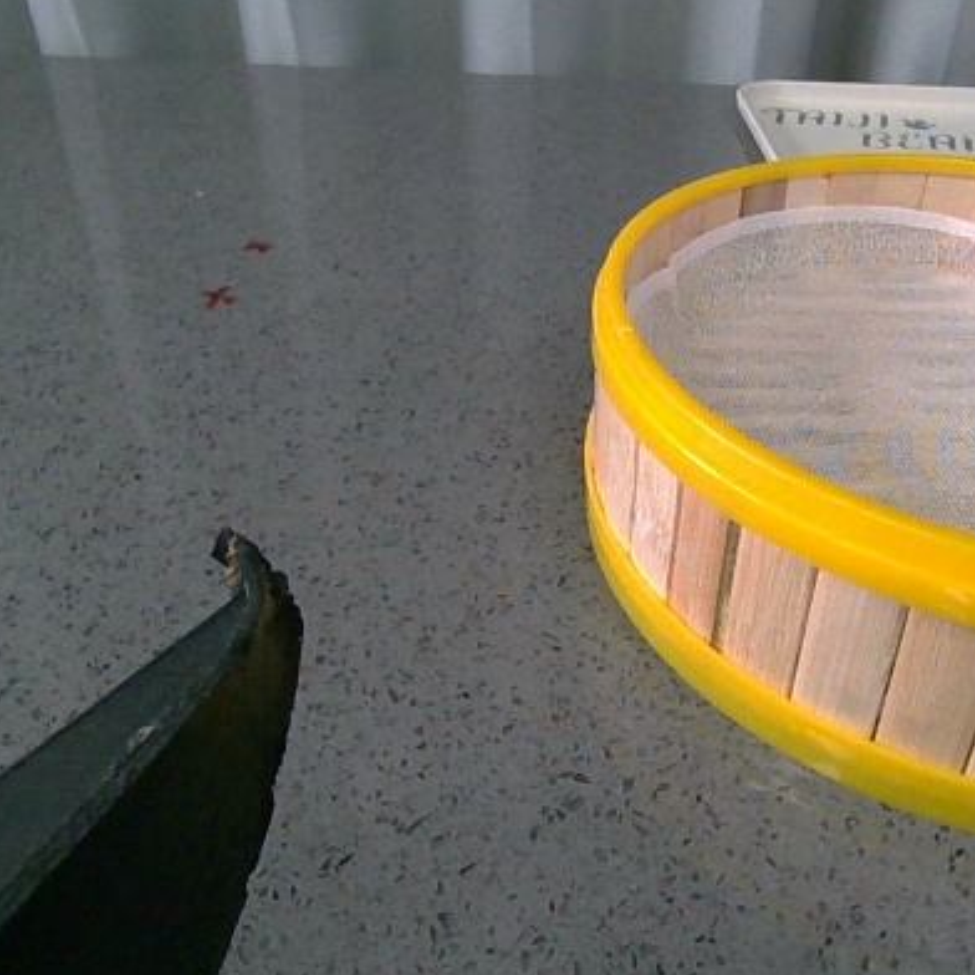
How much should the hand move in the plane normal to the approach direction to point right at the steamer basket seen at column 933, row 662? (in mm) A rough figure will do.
50 to the right / 63 down
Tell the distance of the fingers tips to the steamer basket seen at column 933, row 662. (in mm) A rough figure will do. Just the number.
98
